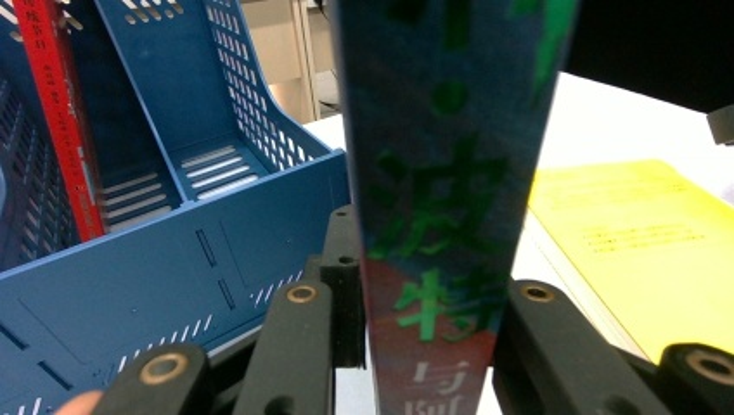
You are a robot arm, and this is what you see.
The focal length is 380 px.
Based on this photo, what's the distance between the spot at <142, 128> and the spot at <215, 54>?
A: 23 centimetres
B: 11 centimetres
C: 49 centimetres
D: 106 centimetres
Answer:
B: 11 centimetres
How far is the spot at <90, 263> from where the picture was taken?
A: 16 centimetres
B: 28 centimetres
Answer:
A: 16 centimetres
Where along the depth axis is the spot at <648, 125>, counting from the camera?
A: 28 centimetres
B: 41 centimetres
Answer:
B: 41 centimetres
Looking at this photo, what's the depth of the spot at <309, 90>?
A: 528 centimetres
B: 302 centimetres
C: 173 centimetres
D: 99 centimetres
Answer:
C: 173 centimetres
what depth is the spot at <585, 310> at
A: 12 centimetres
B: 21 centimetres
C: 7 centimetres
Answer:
B: 21 centimetres
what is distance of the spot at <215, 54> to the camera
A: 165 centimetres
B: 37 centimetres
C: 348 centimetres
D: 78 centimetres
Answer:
B: 37 centimetres
